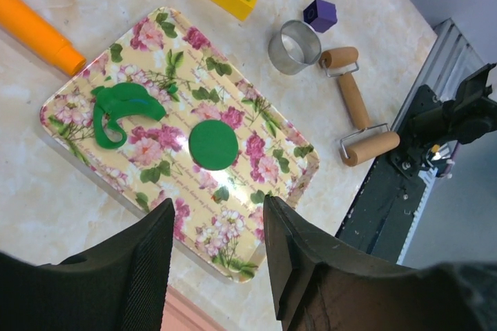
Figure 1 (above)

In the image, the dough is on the left.
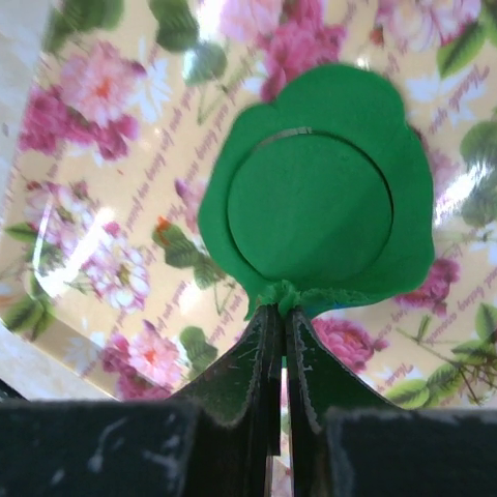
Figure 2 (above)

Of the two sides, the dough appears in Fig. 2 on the right.
